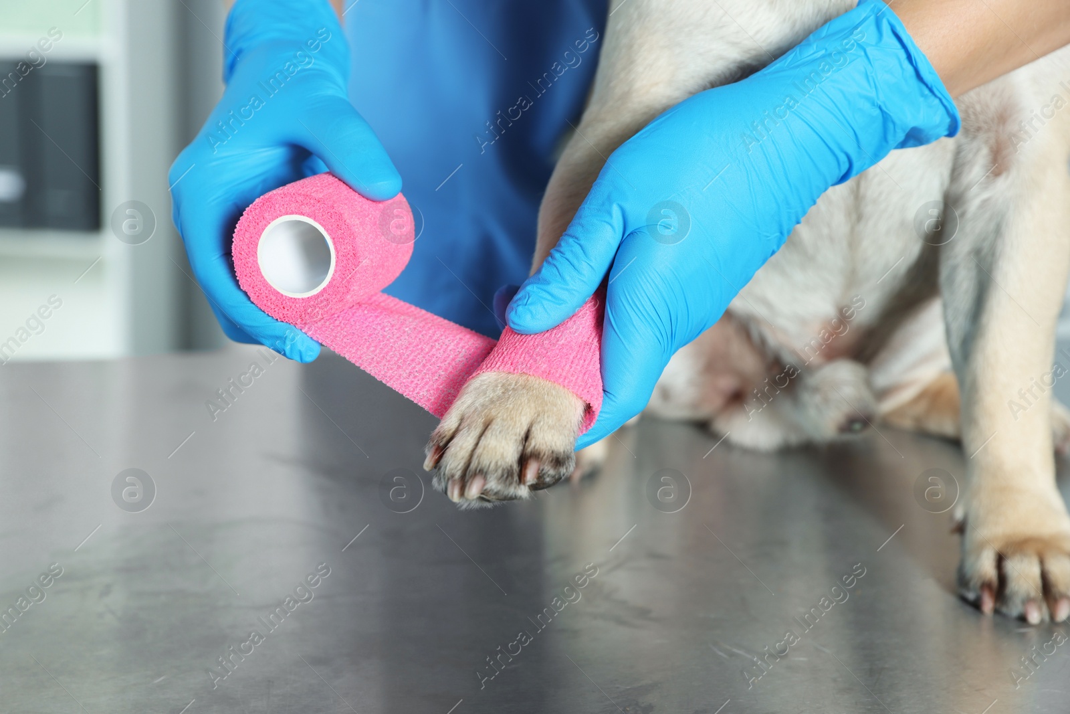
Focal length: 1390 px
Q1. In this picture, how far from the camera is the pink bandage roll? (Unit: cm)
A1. 58.8 centimetres

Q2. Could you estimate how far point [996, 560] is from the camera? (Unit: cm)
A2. 65.7 centimetres

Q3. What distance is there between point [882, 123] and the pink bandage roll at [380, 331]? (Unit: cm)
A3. 24.4 centimetres

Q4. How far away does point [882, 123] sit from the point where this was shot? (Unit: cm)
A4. 62.6 centimetres

